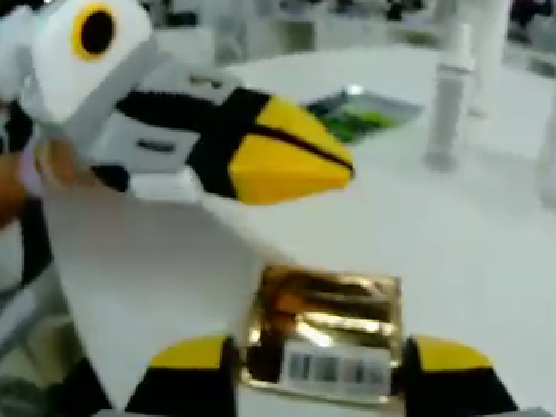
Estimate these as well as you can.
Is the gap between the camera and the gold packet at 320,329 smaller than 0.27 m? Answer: yes
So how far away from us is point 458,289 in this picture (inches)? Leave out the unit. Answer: 6.1
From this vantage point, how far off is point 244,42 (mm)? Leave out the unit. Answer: 3436
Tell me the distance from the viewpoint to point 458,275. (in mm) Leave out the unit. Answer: 163
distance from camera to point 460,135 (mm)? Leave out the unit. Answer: 235
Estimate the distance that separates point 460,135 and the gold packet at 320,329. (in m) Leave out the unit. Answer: 0.196
